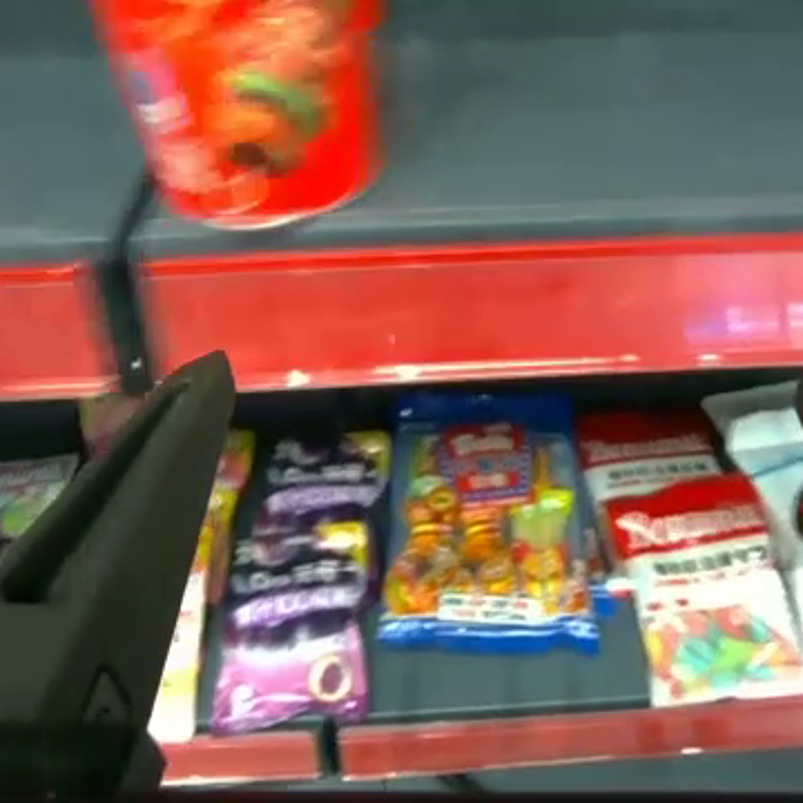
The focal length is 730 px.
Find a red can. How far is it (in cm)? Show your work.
Position in the image: (248, 112)
Edges: (134, 114), (378, 114)
Span in the image = 378 - 134 = 244 px
True span ≈ 6.6 cm
Depth = focal length · true span / span in the image = 730 · 6.6 / 244 = 19.7 cm
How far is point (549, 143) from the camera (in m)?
0.237
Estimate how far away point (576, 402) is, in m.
0.690
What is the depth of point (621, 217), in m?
0.207
